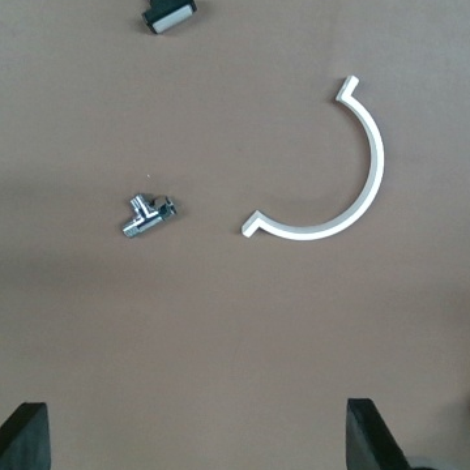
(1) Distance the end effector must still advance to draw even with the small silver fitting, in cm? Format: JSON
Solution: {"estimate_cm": 37}
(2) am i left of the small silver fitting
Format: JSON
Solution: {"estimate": false}
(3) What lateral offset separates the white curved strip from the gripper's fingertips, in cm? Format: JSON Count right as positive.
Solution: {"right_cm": 8}
